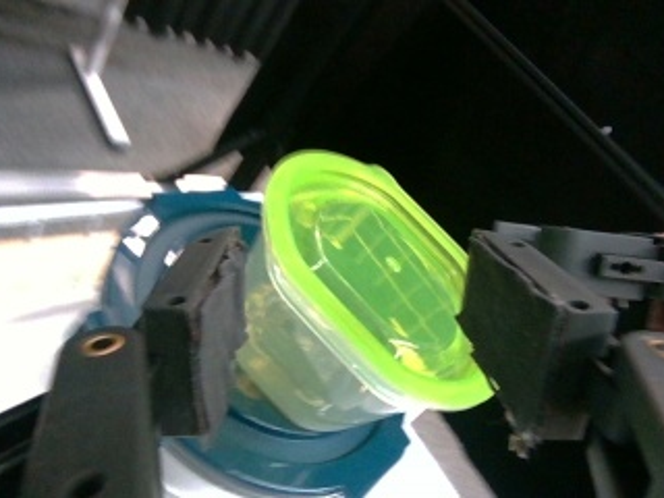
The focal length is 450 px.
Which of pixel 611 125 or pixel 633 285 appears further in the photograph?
pixel 611 125

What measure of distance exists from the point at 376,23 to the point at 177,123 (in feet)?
3.35

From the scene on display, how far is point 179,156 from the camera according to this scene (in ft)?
5.89

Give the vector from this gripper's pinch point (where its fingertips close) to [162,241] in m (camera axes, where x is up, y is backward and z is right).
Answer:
(0.010, -0.078, -0.079)

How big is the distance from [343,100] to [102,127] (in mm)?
912

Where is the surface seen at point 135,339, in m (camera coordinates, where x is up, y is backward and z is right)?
(-0.015, -0.073, -0.033)

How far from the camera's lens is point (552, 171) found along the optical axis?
1.04m

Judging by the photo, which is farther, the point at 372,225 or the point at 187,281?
the point at 372,225

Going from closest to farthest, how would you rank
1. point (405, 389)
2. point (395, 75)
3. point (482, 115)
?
point (405, 389) < point (482, 115) < point (395, 75)

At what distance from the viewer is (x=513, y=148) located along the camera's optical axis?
3.578ft

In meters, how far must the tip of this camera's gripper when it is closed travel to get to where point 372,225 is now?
0.09

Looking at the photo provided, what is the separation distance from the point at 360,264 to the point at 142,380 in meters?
0.14

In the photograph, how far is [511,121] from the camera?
1.10 m

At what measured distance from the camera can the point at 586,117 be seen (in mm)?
1001

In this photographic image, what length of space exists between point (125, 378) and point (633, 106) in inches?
45.53

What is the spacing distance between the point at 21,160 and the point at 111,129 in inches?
14.98

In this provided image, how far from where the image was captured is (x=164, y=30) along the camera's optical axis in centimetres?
246.8

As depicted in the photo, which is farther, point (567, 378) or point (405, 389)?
point (405, 389)

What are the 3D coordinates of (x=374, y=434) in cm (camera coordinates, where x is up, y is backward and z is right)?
(-7.7, -18.7, 1.7)

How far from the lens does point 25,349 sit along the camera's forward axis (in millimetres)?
369

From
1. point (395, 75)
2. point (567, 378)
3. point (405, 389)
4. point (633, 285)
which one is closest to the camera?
point (567, 378)

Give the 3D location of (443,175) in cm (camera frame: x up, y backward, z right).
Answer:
(19.5, -120.2, 29.1)

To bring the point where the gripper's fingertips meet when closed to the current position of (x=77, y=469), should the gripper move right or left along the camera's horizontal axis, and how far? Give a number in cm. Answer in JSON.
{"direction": "left", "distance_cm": 3.5}

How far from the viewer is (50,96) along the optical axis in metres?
1.57

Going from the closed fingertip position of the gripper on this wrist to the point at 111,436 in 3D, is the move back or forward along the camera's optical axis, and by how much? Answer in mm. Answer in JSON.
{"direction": "back", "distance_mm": 58}

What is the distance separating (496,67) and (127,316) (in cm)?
118.9

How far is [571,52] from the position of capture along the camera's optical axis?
3.447 ft
